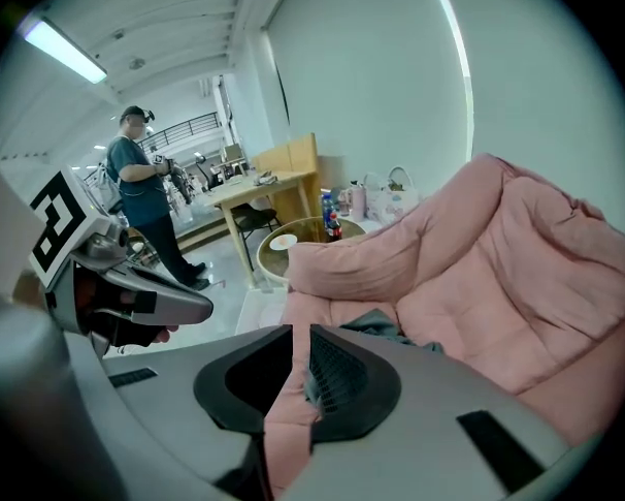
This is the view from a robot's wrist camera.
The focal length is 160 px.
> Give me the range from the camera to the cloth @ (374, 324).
37.8 centimeters
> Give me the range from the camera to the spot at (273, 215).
136.3 centimeters
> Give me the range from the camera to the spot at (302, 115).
120.3 centimeters
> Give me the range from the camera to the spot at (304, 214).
127.5 centimeters
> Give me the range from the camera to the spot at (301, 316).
45.7 centimeters
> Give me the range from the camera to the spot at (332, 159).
119.9 centimeters
